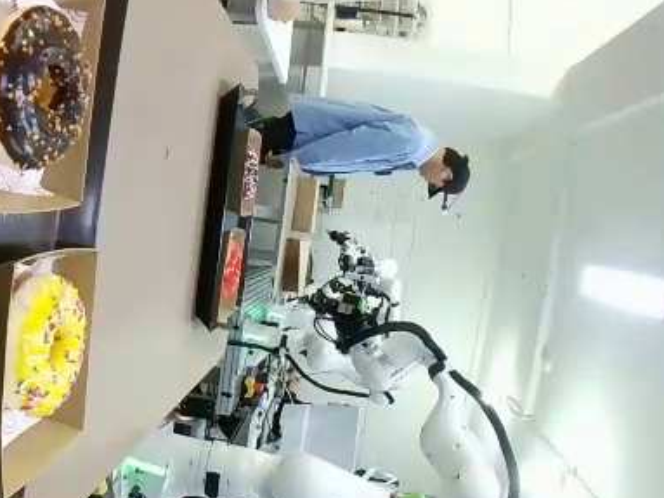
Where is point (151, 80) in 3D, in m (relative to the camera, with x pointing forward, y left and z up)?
(0.602, 0.178, 0.173)

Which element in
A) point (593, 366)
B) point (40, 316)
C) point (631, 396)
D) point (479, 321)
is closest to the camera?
point (40, 316)

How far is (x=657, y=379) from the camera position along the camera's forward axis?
8.836ft

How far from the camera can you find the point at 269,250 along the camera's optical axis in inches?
115.67

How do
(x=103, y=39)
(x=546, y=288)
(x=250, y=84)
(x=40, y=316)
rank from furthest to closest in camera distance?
(x=546, y=288) → (x=250, y=84) → (x=103, y=39) → (x=40, y=316)

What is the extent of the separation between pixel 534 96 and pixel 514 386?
2.144m

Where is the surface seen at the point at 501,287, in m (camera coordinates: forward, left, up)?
(4.911, -1.368, -0.286)

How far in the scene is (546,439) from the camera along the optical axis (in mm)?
3767

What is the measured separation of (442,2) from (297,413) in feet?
10.843

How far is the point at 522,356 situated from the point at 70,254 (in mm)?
4425

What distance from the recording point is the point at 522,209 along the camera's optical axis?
4.662 metres

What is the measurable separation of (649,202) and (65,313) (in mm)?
3281

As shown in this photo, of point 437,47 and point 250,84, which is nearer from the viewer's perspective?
point 250,84

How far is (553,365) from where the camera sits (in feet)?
12.764

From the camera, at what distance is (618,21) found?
3713 millimetres

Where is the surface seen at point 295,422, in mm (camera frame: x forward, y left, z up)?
(2831, 160, -802)

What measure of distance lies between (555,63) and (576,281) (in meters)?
1.721

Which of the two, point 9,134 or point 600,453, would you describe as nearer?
point 9,134

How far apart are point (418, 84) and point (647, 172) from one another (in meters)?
1.907

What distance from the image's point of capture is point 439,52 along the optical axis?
4435 millimetres

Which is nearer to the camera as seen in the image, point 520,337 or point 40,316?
point 40,316

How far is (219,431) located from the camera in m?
2.761

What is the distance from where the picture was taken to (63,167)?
1.249ft
